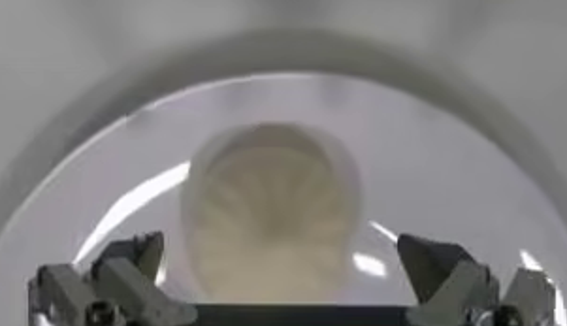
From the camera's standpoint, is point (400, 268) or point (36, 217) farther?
point (400, 268)

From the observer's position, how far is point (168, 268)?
1.007 feet

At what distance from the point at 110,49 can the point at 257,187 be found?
0.333 feet

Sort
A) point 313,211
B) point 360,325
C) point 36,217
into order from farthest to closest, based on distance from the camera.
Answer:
1. point 313,211
2. point 36,217
3. point 360,325

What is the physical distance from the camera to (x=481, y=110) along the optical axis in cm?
32.5

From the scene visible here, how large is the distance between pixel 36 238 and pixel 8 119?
0.210 ft

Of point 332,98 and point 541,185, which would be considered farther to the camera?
point 541,185

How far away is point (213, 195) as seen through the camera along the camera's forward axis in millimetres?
303

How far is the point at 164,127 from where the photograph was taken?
287 mm

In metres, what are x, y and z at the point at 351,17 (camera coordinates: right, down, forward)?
(0.035, -0.075, 0.315)

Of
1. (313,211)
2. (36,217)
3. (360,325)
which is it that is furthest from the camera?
(313,211)

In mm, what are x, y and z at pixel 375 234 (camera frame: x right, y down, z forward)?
(46, 35, 316)

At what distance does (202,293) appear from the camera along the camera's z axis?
1.017 ft

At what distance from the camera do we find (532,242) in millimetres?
313

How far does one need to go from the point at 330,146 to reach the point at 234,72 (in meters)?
0.061

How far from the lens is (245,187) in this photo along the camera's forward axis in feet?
1.000

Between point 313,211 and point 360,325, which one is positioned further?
point 313,211

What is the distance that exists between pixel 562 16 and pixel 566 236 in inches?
4.49

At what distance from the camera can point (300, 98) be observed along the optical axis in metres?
0.293

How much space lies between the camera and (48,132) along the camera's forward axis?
0.999ft

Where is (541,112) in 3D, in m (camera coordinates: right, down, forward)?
(0.135, -0.027, 0.328)

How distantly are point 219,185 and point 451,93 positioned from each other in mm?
129
